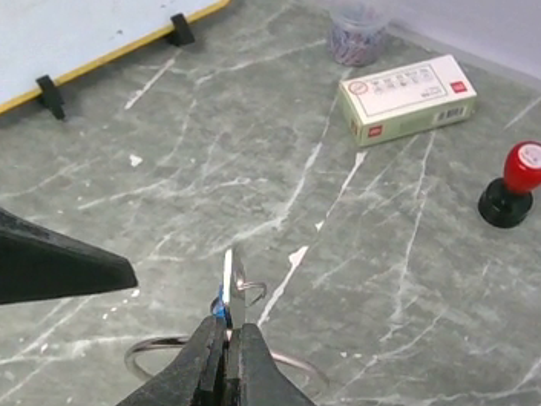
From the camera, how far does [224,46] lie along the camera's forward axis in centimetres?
64.1

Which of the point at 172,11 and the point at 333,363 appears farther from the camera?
the point at 172,11

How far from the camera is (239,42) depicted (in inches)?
25.41

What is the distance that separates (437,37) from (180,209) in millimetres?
330

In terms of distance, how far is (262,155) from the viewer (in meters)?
0.563

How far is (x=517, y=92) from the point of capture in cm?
61.0

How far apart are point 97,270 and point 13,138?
1.367 ft

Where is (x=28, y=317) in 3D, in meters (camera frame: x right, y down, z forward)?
(-0.194, 0.092, 0.470)

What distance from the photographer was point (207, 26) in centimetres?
65.7

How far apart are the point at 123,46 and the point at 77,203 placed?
6.68 inches

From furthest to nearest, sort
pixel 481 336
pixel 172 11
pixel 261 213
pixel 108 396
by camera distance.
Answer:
1. pixel 172 11
2. pixel 261 213
3. pixel 481 336
4. pixel 108 396

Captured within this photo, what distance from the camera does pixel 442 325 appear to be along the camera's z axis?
0.471 meters

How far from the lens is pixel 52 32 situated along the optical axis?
579 mm

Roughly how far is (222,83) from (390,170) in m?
0.188

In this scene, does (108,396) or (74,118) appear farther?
(74,118)

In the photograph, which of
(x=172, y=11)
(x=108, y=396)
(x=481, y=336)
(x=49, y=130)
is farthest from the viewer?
(x=172, y=11)

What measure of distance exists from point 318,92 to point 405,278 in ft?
0.698

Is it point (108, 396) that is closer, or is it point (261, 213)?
point (108, 396)

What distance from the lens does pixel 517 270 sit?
1.637ft

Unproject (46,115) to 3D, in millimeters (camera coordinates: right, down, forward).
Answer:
(-217, -84, 588)

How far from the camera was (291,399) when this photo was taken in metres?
0.094

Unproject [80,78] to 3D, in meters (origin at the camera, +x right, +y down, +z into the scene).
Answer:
(-0.191, -0.124, 0.614)

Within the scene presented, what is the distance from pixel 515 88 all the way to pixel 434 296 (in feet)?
0.831
